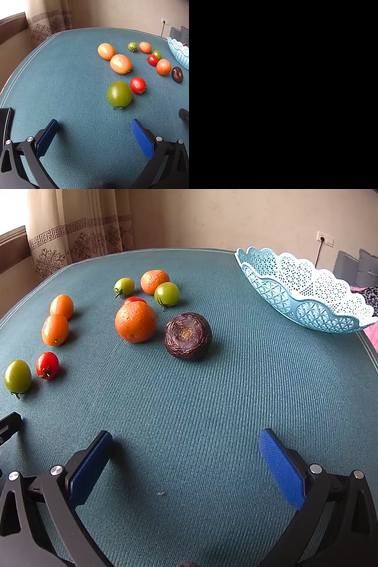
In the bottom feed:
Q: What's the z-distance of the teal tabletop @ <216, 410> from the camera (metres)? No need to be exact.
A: 0.12 metres
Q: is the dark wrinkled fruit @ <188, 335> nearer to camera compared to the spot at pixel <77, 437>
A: Nope
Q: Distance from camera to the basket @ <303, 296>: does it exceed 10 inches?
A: Nope
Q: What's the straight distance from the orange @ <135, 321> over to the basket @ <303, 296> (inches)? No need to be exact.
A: 6 inches
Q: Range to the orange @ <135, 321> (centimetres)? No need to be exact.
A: 14 centimetres
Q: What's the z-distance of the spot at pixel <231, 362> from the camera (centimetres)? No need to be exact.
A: 15 centimetres
